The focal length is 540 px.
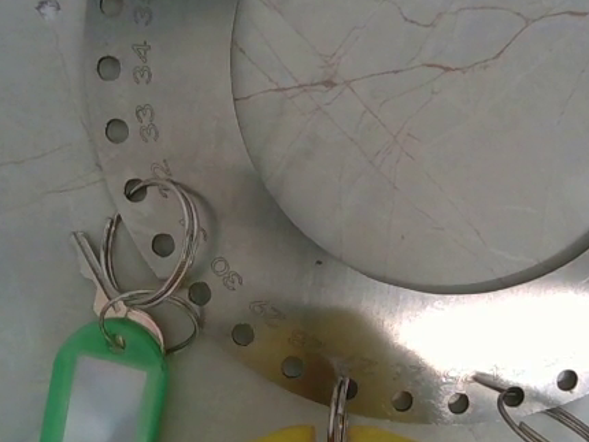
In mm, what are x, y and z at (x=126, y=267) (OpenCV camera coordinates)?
(-32, 9, 105)

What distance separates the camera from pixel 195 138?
10.4cm

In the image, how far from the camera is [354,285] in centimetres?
10.4

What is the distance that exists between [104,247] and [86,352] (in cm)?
2.0

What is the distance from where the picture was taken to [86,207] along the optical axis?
105mm

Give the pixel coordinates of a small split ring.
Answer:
(334, 429)

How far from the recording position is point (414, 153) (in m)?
0.10

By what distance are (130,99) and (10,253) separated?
38 millimetres

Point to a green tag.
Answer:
(102, 429)

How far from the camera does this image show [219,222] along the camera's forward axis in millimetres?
104

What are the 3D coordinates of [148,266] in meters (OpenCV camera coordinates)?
(-0.028, 0.009, 0.105)

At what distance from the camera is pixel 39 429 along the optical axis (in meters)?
0.11

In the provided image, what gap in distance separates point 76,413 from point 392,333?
62mm

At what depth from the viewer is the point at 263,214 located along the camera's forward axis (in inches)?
4.06

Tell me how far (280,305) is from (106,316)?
0.03m

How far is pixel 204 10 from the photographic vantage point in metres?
0.10
